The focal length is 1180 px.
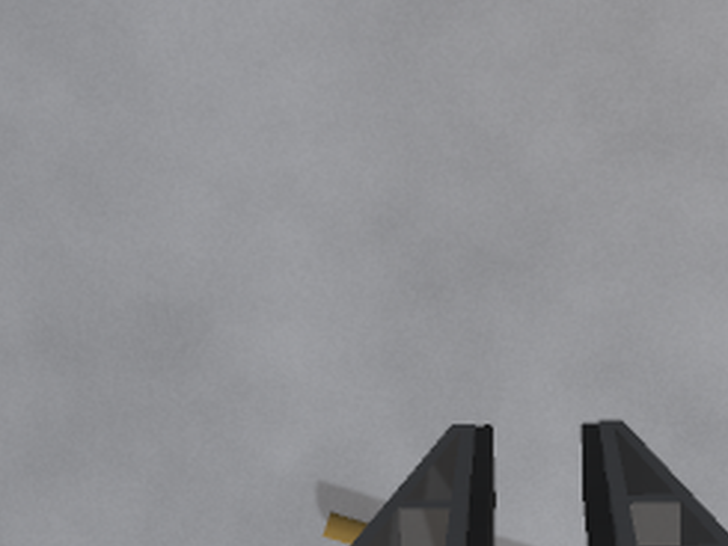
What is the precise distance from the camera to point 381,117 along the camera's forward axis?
0.678 feet

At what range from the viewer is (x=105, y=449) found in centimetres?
23.4

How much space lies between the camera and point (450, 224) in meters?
0.211

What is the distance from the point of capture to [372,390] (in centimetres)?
22.3

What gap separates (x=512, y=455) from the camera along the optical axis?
22.3 centimetres

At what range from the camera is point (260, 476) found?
9.11 inches

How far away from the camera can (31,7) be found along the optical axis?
8.24 inches

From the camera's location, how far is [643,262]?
8.20 inches

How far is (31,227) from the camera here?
0.222 m
